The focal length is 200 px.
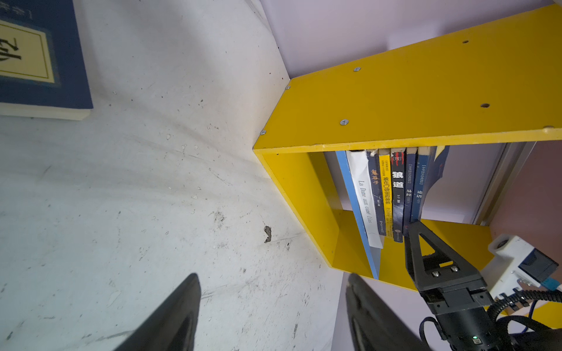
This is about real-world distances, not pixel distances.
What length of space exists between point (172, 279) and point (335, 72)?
38.0 centimetres

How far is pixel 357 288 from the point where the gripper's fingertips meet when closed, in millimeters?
38

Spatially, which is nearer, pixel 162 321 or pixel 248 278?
pixel 162 321

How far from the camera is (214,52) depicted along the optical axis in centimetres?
25.6

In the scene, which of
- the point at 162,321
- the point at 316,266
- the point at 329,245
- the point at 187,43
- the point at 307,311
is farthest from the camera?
the point at 329,245

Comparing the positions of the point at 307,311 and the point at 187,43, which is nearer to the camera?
the point at 187,43

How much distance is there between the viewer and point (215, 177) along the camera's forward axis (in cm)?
25.9

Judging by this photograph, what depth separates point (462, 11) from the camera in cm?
28.7

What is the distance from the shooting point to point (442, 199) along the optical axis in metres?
0.554

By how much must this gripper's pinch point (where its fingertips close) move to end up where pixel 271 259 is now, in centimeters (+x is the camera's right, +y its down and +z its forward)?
(-0.7, 9.8, 27.2)

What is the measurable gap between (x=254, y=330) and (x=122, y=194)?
0.288 meters

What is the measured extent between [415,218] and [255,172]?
9.68 inches

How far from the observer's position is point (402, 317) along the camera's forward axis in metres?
0.689

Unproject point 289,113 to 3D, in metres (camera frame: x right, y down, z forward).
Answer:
(0.023, -0.096, 0.339)

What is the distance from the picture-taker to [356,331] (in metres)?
0.092

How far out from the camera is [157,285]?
199 millimetres

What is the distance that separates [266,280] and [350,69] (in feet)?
1.235

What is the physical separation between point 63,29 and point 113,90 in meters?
0.045

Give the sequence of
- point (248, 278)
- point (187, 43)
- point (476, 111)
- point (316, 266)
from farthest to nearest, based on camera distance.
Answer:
point (316, 266), point (248, 278), point (187, 43), point (476, 111)

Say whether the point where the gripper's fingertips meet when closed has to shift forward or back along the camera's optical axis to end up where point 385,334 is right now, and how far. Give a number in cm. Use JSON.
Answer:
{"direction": "back", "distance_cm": 2.4}

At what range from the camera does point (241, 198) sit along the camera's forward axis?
0.300 m

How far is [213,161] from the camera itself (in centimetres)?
25.6

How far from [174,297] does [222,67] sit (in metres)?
0.264

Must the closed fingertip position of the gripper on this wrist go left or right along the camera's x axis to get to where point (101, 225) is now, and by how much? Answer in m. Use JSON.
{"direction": "left", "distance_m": 0.142}

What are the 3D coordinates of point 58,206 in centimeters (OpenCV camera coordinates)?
(-15.7, 2.3, 14.2)

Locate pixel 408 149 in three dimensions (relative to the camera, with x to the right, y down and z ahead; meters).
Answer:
(0.141, -0.024, 0.211)
